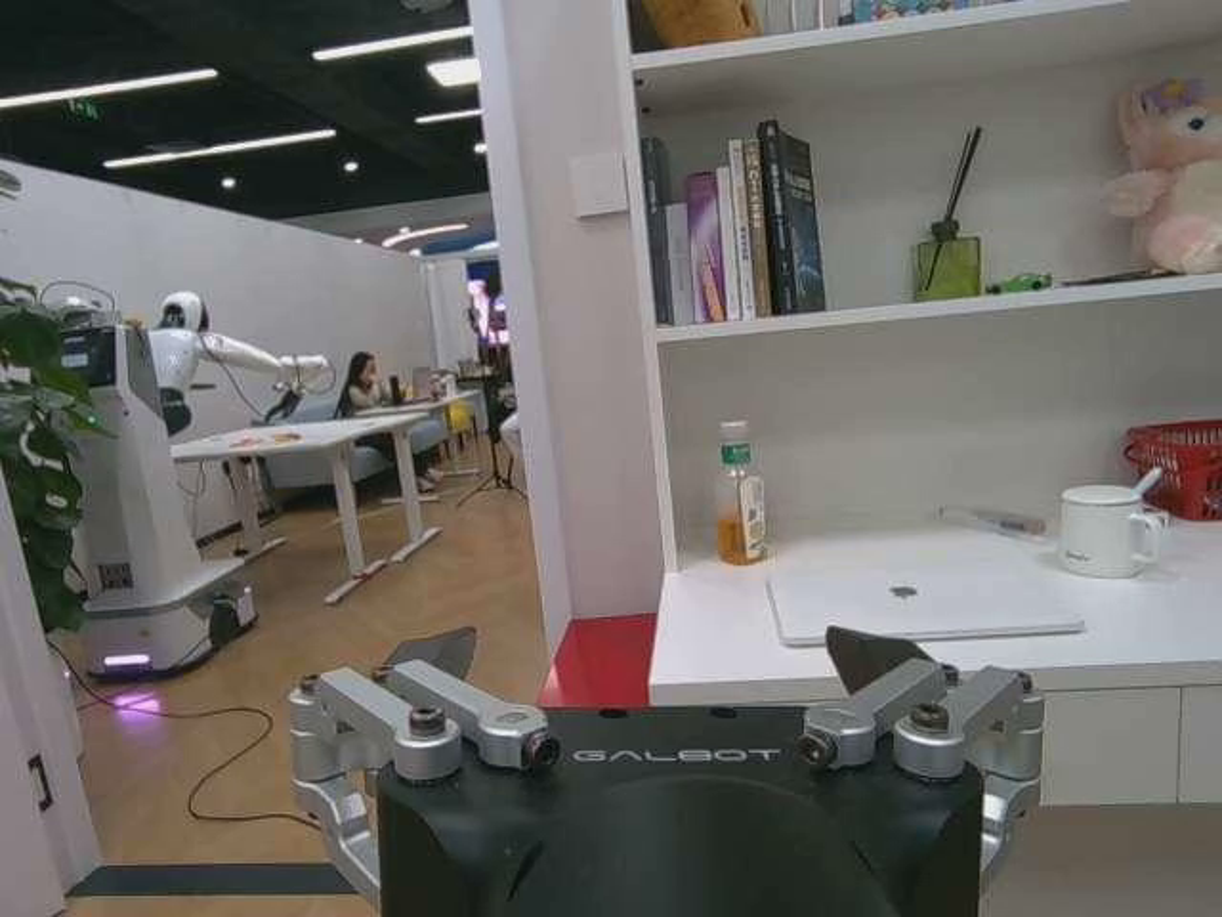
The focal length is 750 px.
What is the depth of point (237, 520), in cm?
483.2
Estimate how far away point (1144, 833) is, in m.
0.77
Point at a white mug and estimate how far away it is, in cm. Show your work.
Location: (1110, 539)
Opposite edges: (1109, 578), (1113, 488)
Size in the image = √((1113 − 1109)² + (578 − 488)²) = 90 px
Actual size ≈ 10.5 cm
Depth = focal length × actual size ÷ size in the image = 750 × 10.5 ÷ 90 = 87.5 cm
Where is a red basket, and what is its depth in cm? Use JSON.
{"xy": [1186, 449], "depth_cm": 101.5}
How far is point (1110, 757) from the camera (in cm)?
70.4
